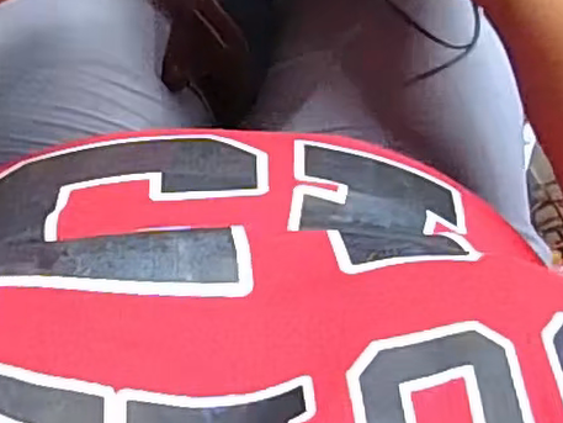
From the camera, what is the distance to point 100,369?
18.6cm

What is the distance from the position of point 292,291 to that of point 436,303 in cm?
3.9

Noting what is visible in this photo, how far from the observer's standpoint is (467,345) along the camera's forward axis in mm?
190

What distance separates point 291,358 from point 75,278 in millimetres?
60

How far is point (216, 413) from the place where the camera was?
18.7 cm

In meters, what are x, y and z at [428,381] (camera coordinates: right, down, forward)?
(0.034, 0.039, 0.183)

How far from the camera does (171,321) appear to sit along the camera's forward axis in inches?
7.97

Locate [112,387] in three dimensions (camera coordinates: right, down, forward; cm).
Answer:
(-3.9, 4.0, 18.4)

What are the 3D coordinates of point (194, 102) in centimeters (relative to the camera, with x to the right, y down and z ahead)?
(-5.1, -6.4, 45.0)

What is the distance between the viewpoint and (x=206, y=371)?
192 mm

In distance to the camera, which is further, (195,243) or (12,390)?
(195,243)

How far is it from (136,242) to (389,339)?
76 mm

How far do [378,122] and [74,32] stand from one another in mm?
159

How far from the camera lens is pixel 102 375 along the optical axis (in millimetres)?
185

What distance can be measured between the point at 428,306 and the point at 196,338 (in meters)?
0.059

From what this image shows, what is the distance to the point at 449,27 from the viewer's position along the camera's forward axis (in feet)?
1.286

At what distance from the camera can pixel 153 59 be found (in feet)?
1.300

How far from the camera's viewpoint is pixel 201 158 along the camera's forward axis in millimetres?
293

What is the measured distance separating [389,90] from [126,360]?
0.809ft
